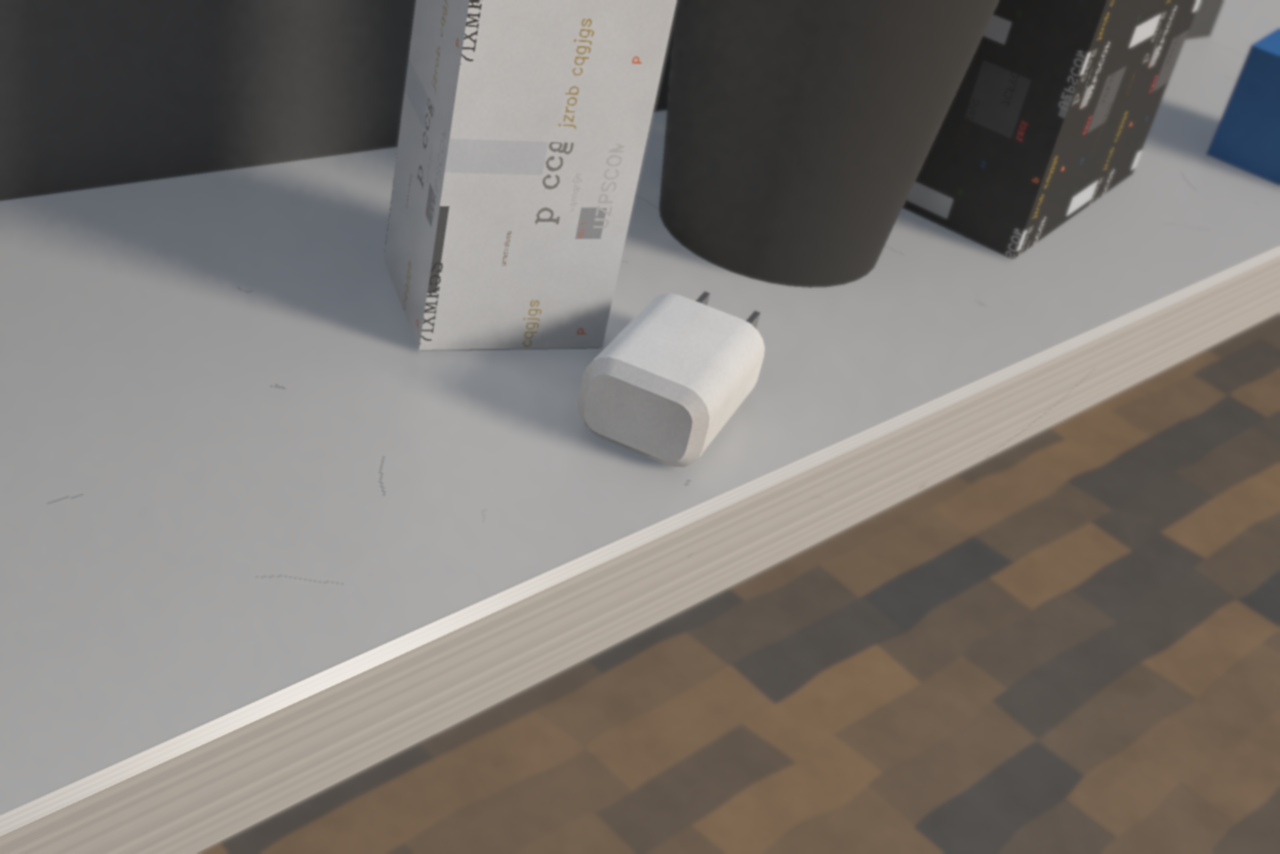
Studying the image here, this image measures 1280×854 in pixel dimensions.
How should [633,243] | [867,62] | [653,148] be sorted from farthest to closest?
[653,148] → [633,243] → [867,62]

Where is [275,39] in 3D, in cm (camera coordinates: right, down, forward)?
(-8.9, -9.4, 41.7)

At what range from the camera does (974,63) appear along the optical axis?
459 millimetres

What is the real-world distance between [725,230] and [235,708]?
199 millimetres

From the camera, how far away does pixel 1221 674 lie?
1.73 meters

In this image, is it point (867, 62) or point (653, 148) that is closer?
point (867, 62)

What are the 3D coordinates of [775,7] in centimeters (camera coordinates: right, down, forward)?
(3.1, -9.5, 39.1)

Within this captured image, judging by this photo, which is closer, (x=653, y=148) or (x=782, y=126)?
(x=782, y=126)

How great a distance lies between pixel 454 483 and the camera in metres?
0.34

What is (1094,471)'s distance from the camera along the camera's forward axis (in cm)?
199.9

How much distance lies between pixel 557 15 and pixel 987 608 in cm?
147.3

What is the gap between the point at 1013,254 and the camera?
1.552ft

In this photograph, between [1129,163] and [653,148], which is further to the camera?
[1129,163]

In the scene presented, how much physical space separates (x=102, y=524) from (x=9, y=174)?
0.12m

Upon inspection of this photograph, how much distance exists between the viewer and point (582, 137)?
35.9 cm

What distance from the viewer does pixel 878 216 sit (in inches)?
16.99

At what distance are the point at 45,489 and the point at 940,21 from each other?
22.0 centimetres

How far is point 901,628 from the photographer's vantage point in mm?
1688

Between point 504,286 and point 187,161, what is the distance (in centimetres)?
10.0

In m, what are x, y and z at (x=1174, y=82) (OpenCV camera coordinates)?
(0.194, -0.125, 0.623)

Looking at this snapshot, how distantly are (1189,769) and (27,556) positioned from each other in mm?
1468

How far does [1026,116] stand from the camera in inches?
17.95

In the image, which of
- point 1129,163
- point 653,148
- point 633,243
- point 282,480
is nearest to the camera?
point 282,480
